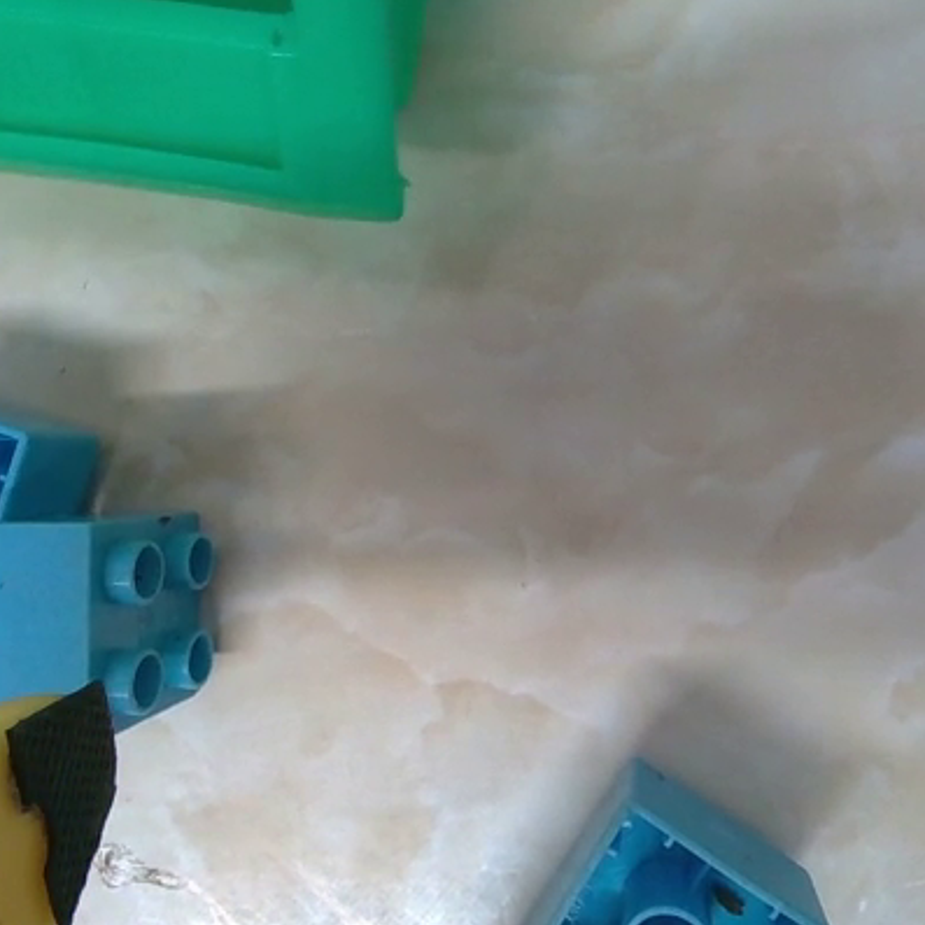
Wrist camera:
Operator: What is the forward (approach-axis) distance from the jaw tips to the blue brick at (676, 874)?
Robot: about 2.1 centimeters
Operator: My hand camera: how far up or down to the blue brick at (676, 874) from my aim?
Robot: down: 4.9 centimeters
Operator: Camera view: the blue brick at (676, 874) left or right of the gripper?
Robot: right
